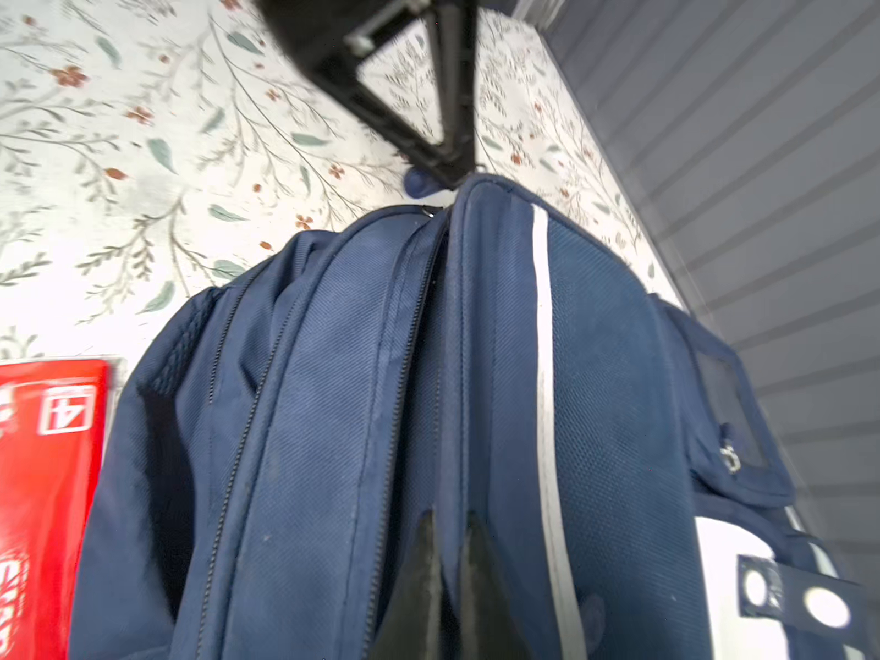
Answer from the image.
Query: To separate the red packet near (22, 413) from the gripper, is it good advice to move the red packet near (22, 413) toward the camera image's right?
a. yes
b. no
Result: b.
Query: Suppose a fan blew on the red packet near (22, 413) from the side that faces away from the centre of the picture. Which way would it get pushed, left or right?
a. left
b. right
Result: b.
